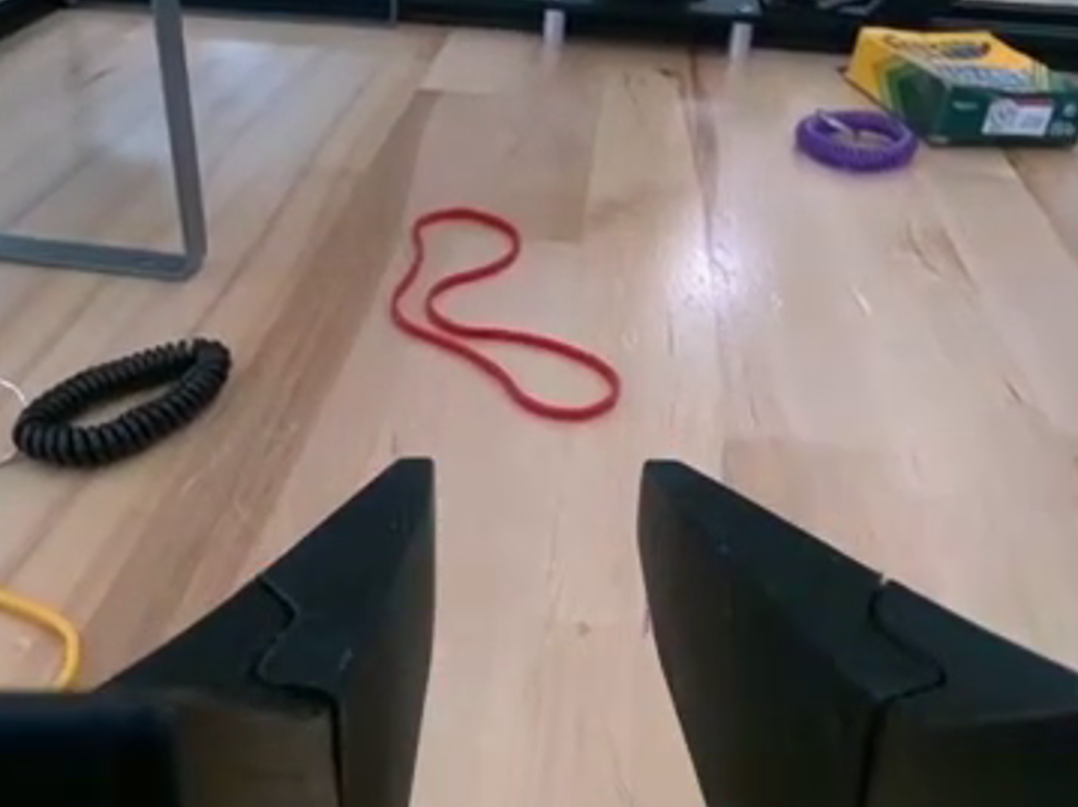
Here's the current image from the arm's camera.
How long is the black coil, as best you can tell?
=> 5.9 cm.
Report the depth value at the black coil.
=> 27.9 cm.
